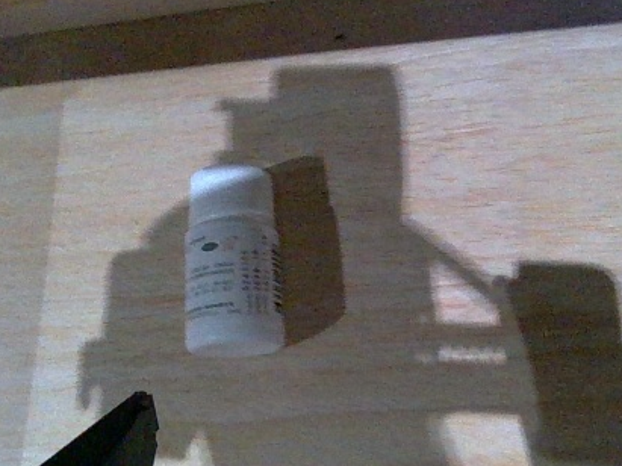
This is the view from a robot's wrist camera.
Query: Point (139, 383) — depth? No need to be exact. Tell me briefly.
Result: The camera depth at point (139, 383) is 20cm.
Query: Length of the straight line joining point (376, 239) and point (468, 195)? No need to be exact. Use a full sentence.
Result: The direct distance between point (376, 239) and point (468, 195) works out to 3cm.
Query: camera to point (516, 117) distance pls
No need to be exact. Tell me briefly.
Result: Point (516, 117) appears at a camera distance of 20cm.
Query: Checking: how far is point (468, 195) from my camera right now? No need to be exact. Tell me briefly.
Result: The distance between the lens and point (468, 195) is 20cm.
Query: distance point (516, 117) and point (29, 268)
No need to be exact. Use a full sentence.
Result: The segment joining point (516, 117) and point (29, 268) has a length of 18cm.
Query: Point (309, 223) closer than point (218, 301)? Write 1 for yes and 0 for no.
Result: 0
